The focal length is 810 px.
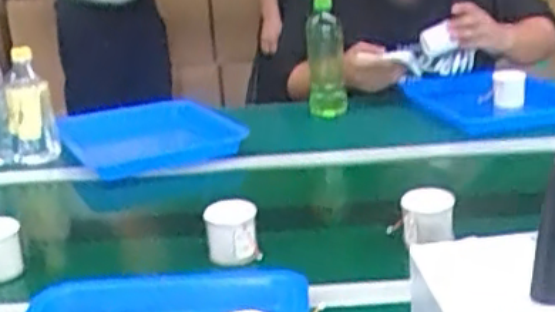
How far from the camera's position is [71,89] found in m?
2.67

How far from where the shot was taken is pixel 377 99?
1629mm

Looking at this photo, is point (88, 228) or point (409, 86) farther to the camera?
point (409, 86)

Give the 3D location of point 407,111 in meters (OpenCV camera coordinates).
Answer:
(0.248, -0.084, 1.539)

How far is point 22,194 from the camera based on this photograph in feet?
4.42

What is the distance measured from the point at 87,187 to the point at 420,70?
0.82 m

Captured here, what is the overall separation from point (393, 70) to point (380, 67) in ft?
0.10

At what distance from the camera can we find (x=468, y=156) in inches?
48.47

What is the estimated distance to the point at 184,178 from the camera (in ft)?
3.90

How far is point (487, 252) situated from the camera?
682 mm

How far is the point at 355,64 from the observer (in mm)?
1542

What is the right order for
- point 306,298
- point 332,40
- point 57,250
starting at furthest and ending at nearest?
point 332,40, point 57,250, point 306,298

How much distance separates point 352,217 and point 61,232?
0.57m

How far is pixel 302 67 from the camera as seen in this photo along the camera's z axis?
172.1cm

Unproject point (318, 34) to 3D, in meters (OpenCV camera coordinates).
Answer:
(0.077, -0.229, 1.532)

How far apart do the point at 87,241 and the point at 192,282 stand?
57.5 centimetres

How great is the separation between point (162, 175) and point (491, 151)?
0.49 meters

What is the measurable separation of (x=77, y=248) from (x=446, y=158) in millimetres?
617

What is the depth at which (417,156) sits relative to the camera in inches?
49.19

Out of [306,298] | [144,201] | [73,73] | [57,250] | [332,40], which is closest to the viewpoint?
[306,298]

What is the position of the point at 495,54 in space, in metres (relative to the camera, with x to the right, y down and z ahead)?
(0.441, -0.204, 1.628)

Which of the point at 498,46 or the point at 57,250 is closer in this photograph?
the point at 57,250

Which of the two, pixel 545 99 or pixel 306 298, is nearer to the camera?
pixel 306 298
